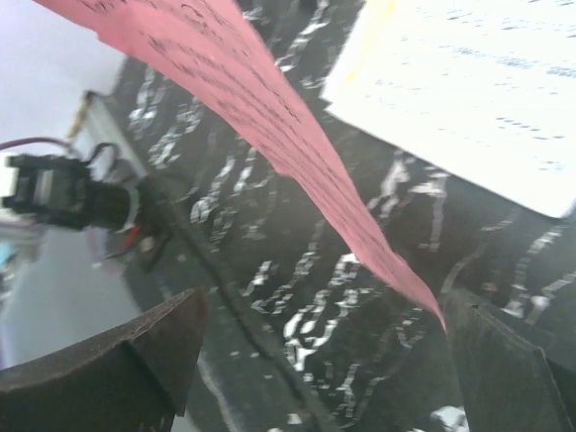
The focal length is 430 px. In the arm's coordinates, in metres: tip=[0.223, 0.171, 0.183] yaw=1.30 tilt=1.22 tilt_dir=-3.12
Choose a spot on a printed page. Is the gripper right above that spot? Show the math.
Printed page: at (500, 84)
Spot straight below the gripper: (486, 319)
Gap right in the picture ≈ 0.029 m
Gap up in the picture ≈ 0.158 m
Picture right, in the arm's axes = (cos(yaw), sin(yaw)) = (cos(1.30), sin(1.30)) = (0.267, 0.964)
Picture up, in the arm's axes = (-sin(yaw), cos(yaw)) = (-0.964, 0.267)
Move = gap right * picture right + gap up * picture up = 0.029 * (0.267, 0.964) + 0.158 * (-0.964, 0.267) = (-0.145, 0.070) m
Target = tip + move = (0.223, 0.171) + (-0.145, 0.070) = (0.078, 0.241) m
Distance to move = sqrt((-0.145)^2 + 0.070^2) = 0.161 m
Lined up (within 0.02 m)? 0.161 >= 0.02, so no
